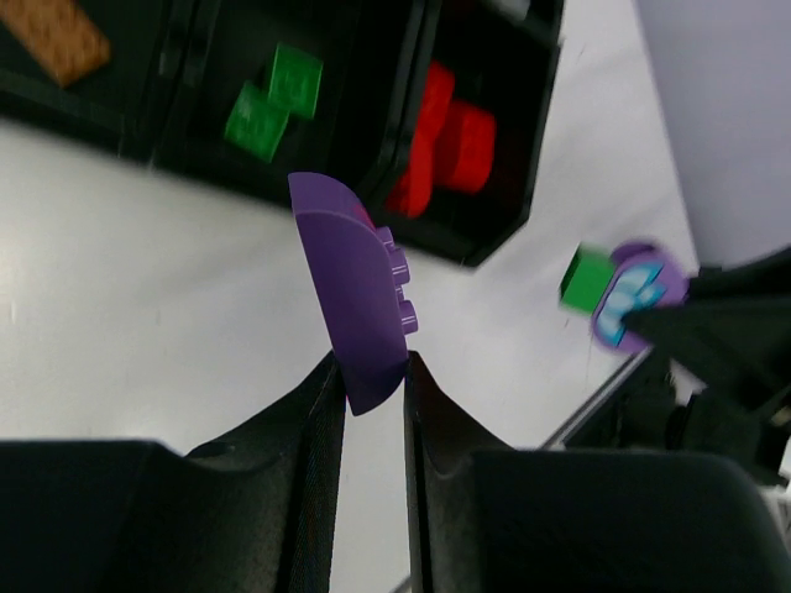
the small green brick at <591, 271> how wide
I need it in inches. I'd say 0.9 inches.
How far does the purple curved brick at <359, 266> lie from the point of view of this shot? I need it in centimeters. Around 11.4 centimeters.
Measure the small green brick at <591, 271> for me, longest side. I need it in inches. Around 1.3 inches long.
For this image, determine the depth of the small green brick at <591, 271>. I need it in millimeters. I'd estimate 268 millimeters.
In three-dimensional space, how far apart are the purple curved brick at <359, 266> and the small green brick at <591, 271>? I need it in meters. Estimated: 0.194 meters.
